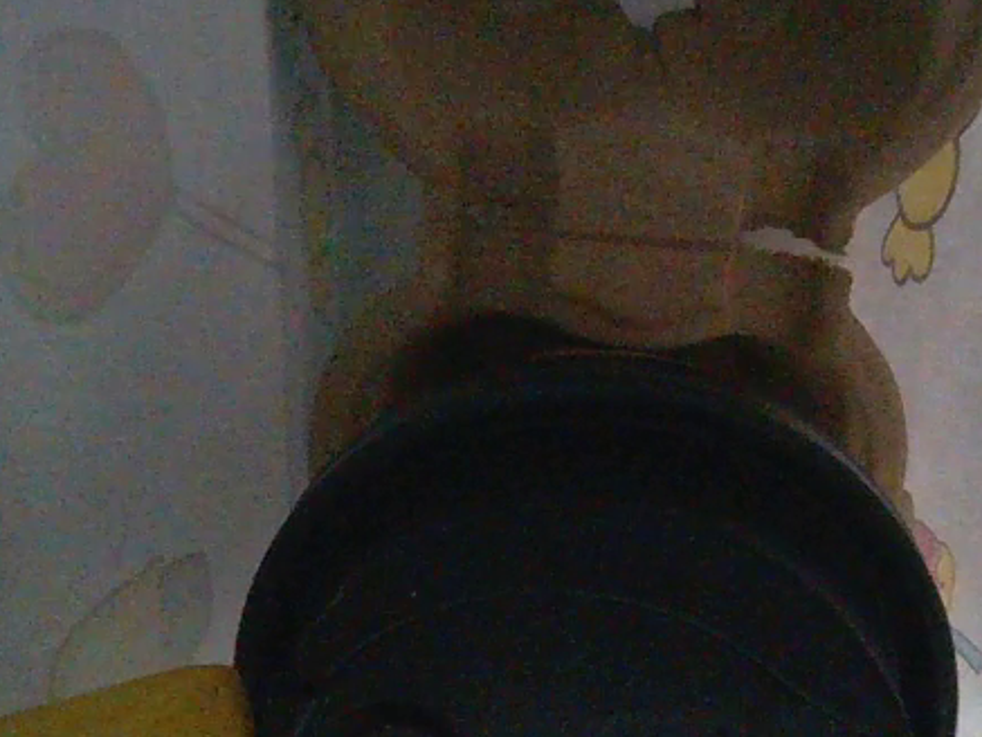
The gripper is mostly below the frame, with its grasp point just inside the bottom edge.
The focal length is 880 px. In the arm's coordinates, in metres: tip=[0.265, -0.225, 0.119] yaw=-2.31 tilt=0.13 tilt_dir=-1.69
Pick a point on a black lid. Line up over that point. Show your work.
Black lid: pixel (596, 652)
Spot straight below the gripper: (625, 720)
Offset right in the picture ~ -0.004 m
Offset up in the picture ~ 0.016 m
Picture right, in the arm's axes = (cos(yaw), sin(yaw)) = (cos(-2.31), sin(-2.31)) = (-0.674, -0.739)
Picture up, in the arm's axes = (-sin(yaw), cos(yaw)) = (0.739, -0.674)
Move = offset right * picture right + offset up * picture up = -0.004 * (-0.674, -0.739) + 0.016 * (0.739, -0.674) = (0.015, -0.008) m
Goal = tip + move = (0.265, -0.225) + (0.015, -0.008) = (0.280, -0.233) m
Length of the move = sqrt(0.015**2 + (-0.008)**2) = 0.017 m
Lined up to begin with (within 0.02 m)? 0.017 < 0.02, so yes
